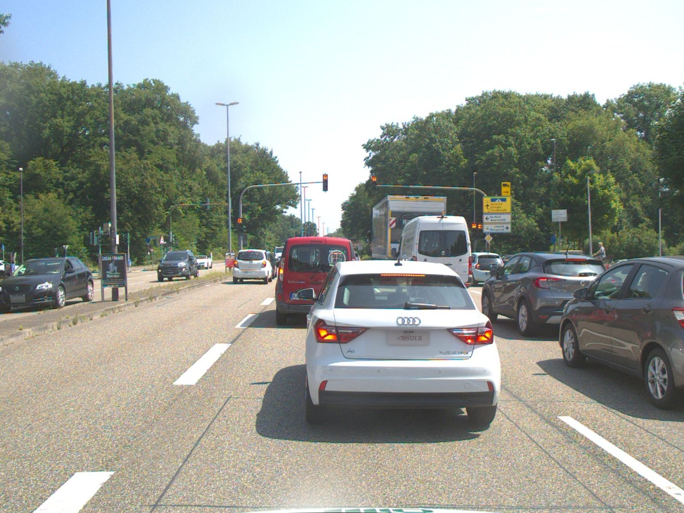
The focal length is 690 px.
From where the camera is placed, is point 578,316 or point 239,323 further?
point 239,323

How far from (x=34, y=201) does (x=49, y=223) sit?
2794 mm

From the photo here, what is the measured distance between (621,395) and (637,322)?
0.79m

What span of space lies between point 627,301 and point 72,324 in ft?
33.4

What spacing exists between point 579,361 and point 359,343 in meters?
4.86

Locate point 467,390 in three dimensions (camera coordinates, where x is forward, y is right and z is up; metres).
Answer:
(5.65, 1.03, -1.04)

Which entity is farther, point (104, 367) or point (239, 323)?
point (239, 323)

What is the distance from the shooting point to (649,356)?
7497 mm

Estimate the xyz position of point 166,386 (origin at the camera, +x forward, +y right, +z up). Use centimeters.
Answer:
(779, -198, -139)

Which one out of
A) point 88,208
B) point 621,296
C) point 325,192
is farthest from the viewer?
point 88,208

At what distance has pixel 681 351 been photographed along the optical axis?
6754mm

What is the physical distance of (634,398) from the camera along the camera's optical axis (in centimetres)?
743

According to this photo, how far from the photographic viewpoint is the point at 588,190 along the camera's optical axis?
43117 mm

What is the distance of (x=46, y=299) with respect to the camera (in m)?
19.7

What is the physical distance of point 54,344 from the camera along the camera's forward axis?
10981 mm

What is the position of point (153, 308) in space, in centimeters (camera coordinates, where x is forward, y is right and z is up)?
(1810, -494, -130)

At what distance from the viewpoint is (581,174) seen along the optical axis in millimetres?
48757

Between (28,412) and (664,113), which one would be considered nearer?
(28,412)

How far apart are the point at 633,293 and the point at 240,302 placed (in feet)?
47.0

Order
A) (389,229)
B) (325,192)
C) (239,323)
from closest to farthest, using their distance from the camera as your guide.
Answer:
(239,323), (389,229), (325,192)

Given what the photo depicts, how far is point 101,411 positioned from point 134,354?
3.68m

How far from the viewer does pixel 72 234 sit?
77.3 metres

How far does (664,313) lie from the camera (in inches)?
282
